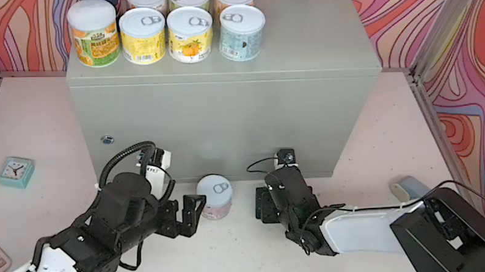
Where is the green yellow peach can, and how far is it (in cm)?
(96, 51), 72.8 cm
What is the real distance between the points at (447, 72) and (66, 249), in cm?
105.9
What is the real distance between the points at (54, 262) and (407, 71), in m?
1.13
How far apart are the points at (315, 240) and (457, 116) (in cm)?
65.1
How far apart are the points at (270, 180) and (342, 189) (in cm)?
31.2
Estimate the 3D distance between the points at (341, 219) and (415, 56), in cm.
78.4
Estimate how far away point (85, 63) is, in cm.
75.3
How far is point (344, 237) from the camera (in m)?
0.67
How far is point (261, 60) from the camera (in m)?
0.77
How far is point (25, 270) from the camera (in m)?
0.54
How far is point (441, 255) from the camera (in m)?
0.49
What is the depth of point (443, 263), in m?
0.49
